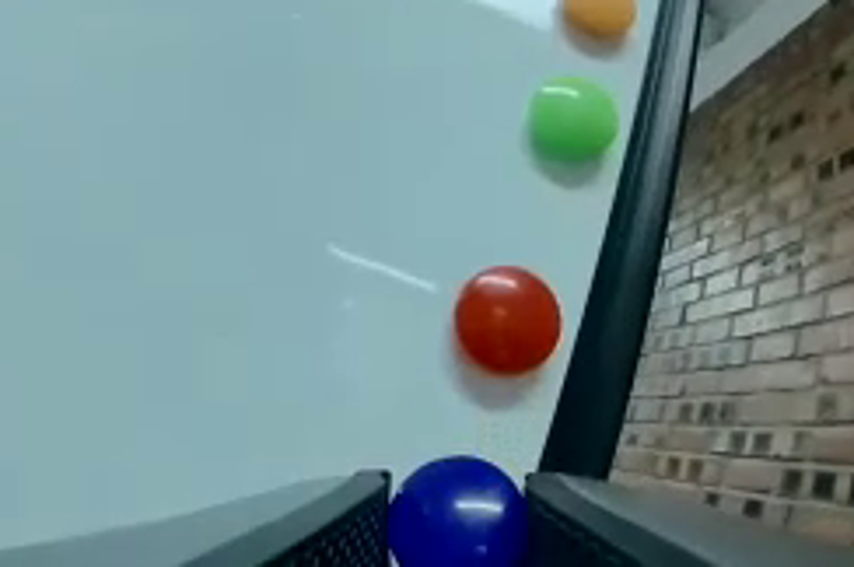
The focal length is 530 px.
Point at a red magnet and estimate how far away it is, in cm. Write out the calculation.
Position in the image: (512, 323)
Opposite edges: (507, 267), (507, 376)
Span in the image = 376 - 267 = 109 px
Actual span ≈ 2.9 cm
Depth = focal length · actual span / span in the image = 530 · 2.9 / 109 = 14.1 cm
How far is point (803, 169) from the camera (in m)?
1.023
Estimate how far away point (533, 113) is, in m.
0.168
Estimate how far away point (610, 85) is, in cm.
18.3
